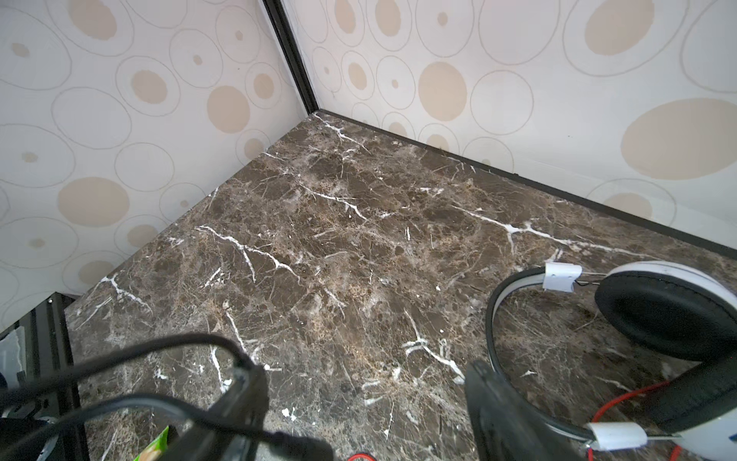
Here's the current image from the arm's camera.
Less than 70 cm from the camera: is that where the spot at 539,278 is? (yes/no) Yes.
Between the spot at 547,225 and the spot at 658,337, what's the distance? 17.1 cm.
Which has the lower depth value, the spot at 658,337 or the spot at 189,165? The spot at 658,337.
